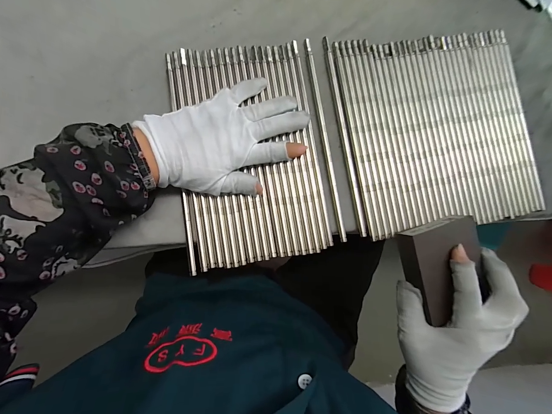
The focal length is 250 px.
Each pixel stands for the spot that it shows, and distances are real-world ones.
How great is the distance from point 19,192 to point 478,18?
532 millimetres

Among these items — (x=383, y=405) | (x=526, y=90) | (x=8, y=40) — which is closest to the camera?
(x=383, y=405)

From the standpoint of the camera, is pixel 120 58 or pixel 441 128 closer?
pixel 120 58

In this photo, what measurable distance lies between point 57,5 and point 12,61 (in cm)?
7.6

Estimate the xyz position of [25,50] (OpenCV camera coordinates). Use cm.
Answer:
(-26.0, -16.2, 26.3)

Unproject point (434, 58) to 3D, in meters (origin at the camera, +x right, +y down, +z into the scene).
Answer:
(0.201, -0.187, 0.321)

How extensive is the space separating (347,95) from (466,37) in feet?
0.622

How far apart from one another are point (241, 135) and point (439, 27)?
0.305 meters

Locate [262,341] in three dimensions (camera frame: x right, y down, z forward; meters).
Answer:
(-0.012, 0.112, 0.212)

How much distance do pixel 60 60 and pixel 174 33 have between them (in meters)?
0.120

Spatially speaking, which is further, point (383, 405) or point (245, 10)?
point (245, 10)

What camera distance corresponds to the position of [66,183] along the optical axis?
179 millimetres

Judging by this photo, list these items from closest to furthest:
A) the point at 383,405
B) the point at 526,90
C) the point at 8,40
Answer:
1. the point at 383,405
2. the point at 8,40
3. the point at 526,90

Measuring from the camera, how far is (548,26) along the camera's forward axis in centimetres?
36.0

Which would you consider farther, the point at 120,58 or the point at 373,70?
the point at 373,70

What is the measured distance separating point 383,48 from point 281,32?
12.7 cm

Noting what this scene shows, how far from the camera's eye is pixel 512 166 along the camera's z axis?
31.7cm

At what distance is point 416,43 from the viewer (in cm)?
32.1

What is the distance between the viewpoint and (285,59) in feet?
0.964

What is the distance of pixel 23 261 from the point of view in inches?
6.75

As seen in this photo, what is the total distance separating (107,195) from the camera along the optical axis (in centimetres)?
19.7

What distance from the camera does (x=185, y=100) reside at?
0.275 m

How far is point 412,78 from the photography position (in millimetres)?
314
